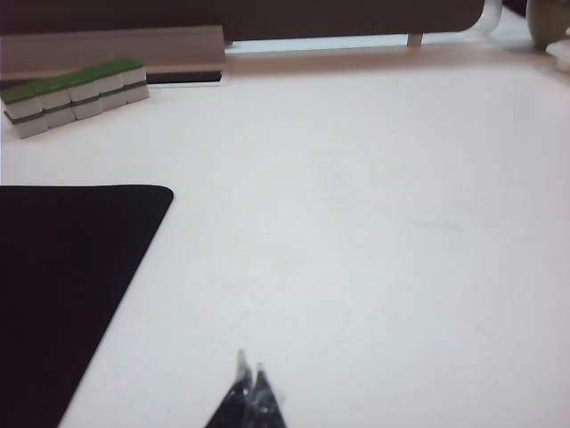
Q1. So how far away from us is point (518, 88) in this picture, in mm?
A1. Roughly 528 mm

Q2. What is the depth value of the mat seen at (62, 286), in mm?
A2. Roughly 270 mm

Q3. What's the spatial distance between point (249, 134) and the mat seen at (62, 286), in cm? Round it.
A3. Roughly 25 cm

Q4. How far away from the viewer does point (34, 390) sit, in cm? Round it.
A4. Roughly 21 cm

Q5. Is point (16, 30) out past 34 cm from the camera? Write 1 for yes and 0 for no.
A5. 1

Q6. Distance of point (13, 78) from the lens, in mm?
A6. Roughly 651 mm

